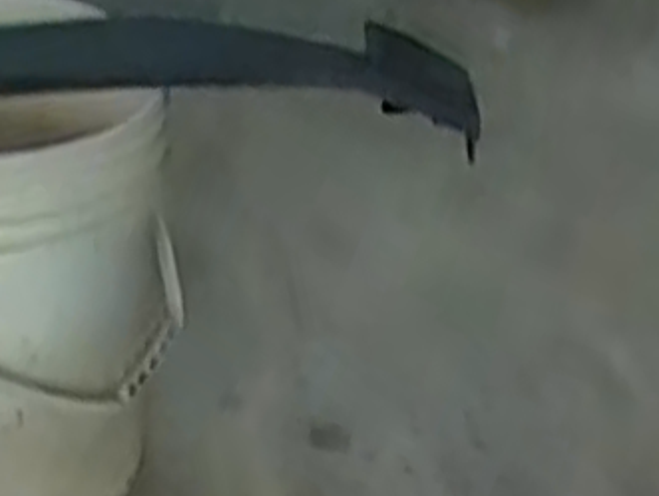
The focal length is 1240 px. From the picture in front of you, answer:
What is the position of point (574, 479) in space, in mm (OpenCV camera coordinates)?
(220, 208, 1103)

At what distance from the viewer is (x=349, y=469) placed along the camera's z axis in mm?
1066

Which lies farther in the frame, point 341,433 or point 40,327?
point 341,433

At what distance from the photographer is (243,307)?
4.042ft

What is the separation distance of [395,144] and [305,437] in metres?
0.30

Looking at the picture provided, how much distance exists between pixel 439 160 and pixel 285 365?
0.25m

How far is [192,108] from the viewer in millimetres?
1349

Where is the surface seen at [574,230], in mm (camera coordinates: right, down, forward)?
(256, -18, 1295)

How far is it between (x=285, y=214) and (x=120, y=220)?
606mm

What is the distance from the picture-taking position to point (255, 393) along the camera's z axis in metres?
1.10

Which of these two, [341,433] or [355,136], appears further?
[355,136]

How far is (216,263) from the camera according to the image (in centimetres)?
127.5

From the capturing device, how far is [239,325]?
1238 mm

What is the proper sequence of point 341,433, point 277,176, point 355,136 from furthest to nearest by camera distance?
point 277,176, point 355,136, point 341,433

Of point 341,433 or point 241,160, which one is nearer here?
point 341,433

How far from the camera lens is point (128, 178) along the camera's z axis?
0.80 m

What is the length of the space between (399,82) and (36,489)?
40.4 centimetres

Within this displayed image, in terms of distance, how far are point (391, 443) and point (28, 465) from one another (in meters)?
0.35

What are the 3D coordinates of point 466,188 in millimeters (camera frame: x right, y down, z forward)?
(138, -60, 1247)

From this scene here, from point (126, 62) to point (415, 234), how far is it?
0.49m

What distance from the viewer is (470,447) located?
1.12 meters

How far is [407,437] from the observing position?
110.4 cm

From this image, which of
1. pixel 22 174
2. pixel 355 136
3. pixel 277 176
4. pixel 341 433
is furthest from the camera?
pixel 277 176
